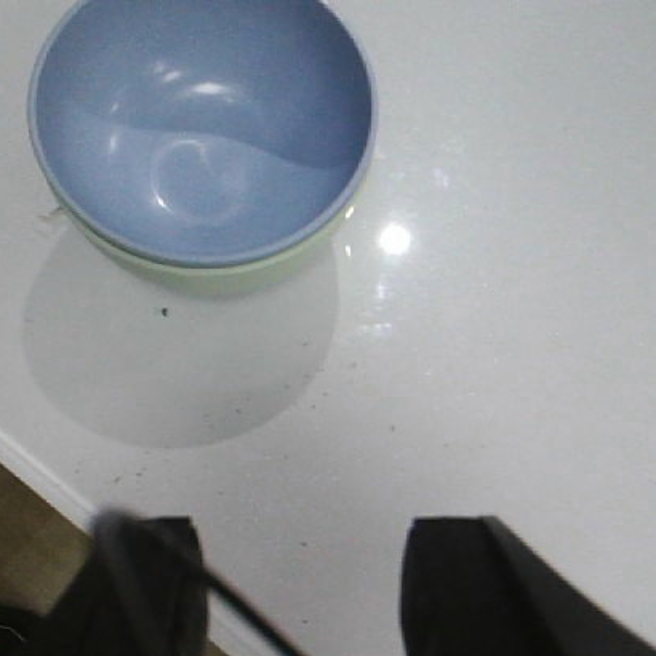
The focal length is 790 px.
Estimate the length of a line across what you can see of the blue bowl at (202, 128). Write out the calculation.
Actual size ~ 13.1 cm
Edge pixels: (31, 133), (372, 133)
Size in pixels = 372 - 31 = 341 px
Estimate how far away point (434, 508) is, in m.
0.320
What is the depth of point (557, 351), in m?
0.348
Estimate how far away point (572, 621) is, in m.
0.082
